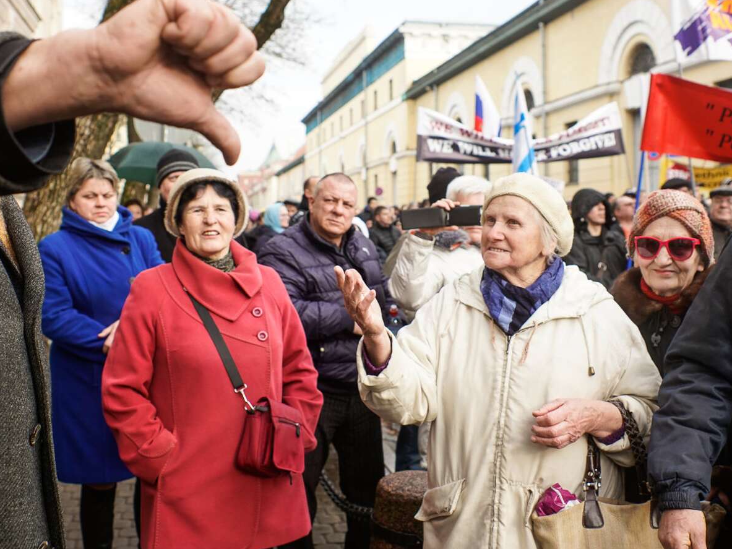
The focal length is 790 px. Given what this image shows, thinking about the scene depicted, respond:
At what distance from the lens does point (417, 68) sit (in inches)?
1601

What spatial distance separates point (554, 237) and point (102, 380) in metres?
1.80

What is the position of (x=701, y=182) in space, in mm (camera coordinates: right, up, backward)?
(4272, 1164, -10075)

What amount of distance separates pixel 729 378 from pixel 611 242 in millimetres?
5352

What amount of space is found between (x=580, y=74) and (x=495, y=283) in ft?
63.3

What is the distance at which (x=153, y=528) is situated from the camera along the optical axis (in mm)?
2965

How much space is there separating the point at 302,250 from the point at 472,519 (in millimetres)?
2135

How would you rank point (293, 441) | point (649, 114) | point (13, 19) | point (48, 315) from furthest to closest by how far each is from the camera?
point (13, 19)
point (649, 114)
point (48, 315)
point (293, 441)

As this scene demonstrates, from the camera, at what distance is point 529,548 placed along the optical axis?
2470mm

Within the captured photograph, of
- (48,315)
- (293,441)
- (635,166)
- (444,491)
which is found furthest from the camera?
(635,166)

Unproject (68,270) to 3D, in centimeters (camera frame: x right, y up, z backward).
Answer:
(-151, 2, -403)

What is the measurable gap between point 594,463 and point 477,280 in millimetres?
742

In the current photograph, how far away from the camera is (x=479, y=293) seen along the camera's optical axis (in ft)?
9.13

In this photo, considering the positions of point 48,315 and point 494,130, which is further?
point 494,130

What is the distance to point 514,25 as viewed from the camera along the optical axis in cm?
2450

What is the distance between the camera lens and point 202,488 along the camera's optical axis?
3.00 metres

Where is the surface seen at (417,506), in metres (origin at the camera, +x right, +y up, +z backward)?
(0.20, -0.90, -3.05)

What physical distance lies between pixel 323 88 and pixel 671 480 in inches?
2839

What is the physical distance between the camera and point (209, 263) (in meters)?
3.29

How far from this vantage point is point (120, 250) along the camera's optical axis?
4.27 m

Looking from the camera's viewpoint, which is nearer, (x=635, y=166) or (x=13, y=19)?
(x=13, y=19)

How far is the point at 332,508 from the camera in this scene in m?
5.71

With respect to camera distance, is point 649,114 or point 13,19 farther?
point 13,19
